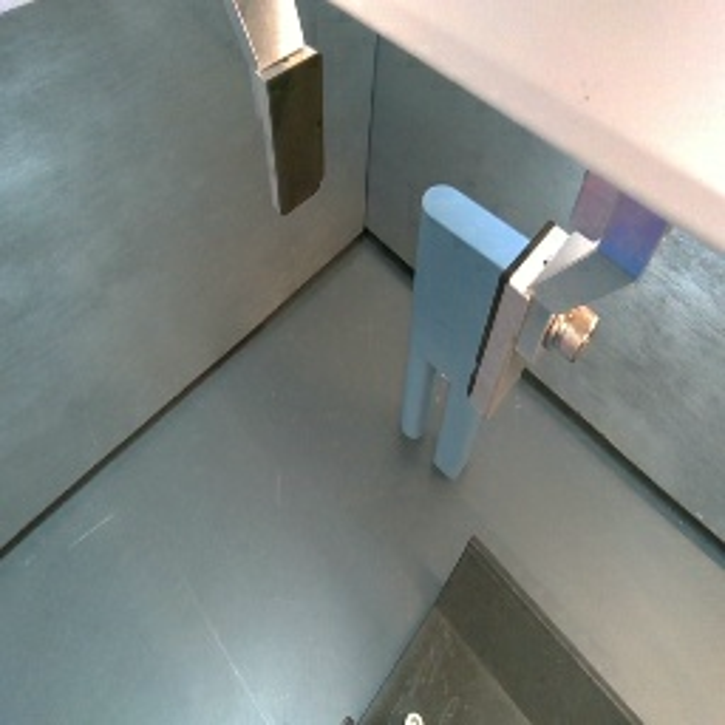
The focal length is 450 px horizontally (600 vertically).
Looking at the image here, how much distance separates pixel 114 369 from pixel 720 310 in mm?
400

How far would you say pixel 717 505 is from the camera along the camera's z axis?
0.275 m

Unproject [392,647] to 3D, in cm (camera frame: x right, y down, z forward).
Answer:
(2.2, 12.4, 25.9)

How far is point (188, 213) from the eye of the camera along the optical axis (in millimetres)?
329

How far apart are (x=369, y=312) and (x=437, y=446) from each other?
116mm

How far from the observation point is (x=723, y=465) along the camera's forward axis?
274 mm

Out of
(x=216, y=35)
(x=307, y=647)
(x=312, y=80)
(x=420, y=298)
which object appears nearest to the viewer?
(x=312, y=80)

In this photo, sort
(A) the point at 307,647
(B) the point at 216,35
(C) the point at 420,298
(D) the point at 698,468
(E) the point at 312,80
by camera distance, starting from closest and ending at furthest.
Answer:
(E) the point at 312,80 < (C) the point at 420,298 < (A) the point at 307,647 < (D) the point at 698,468 < (B) the point at 216,35

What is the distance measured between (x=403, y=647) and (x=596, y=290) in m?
0.214

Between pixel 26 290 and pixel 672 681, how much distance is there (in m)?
0.426

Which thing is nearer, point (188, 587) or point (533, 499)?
point (188, 587)

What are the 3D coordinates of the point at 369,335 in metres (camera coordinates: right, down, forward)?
(0.013, -0.018, 0.364)

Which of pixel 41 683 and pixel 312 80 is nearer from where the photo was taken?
pixel 312 80

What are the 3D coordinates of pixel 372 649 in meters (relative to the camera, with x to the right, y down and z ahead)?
(0.011, 0.125, 0.259)

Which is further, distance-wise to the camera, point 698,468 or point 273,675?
point 698,468

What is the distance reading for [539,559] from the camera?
0.281 metres

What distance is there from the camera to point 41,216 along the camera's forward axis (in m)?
0.282

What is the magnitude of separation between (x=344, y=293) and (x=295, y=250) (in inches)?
1.93

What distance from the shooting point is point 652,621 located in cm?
26.4

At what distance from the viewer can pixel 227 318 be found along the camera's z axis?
0.347 m

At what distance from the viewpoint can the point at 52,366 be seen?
288 millimetres

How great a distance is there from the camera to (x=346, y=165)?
395 mm

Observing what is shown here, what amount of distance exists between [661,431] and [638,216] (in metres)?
0.261
